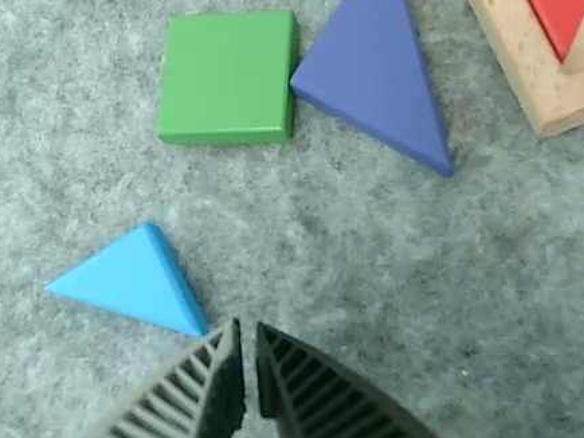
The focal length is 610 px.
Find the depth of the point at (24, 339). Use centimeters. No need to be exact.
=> That's 16 centimeters.
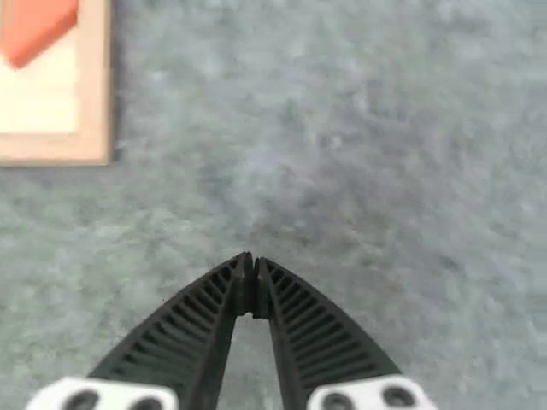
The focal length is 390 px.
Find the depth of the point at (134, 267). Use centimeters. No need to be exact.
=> That's 15 centimeters.
